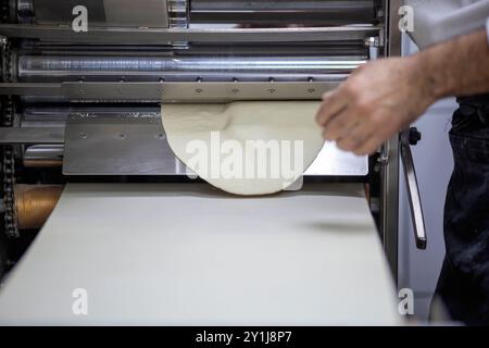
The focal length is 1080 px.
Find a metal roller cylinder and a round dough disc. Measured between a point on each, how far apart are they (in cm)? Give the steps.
Metal roller cylinder: pixel (174, 69), depth: about 153.4 cm
Round dough disc: pixel (245, 143), depth: about 149.2 cm
Difference in the image plane: about 14.6 cm
Depth difference = 153.4 - 149.2 = 4.2 cm
Straight-line distance = sqrt(difference in the image plane^2 + depth difference^2) = sqrt(14.6^2 + 4.2^2) = 15.2 cm
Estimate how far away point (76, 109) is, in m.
1.568
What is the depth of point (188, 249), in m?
1.355
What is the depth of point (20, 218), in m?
1.560
